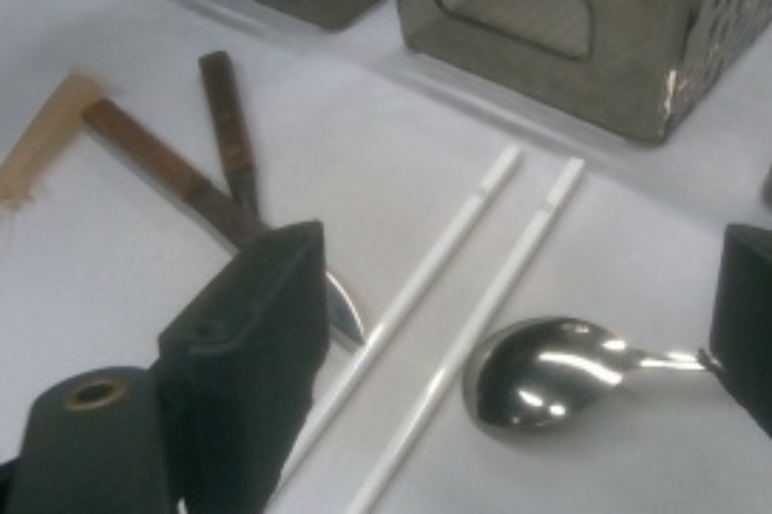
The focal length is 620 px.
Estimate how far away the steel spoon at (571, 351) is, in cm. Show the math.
Real size ~ 2.8 cm
Endpoints: (558, 316), (590, 401)
Size in the image = sqrt((590 - 558)**2 + (401 - 316)**2) = 91 px
Depth = focal length * real size / size in the image = 620 * 2.8 / 91 = 19.1 cm
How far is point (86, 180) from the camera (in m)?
0.277
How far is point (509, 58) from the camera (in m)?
0.280
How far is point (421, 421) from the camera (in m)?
0.188
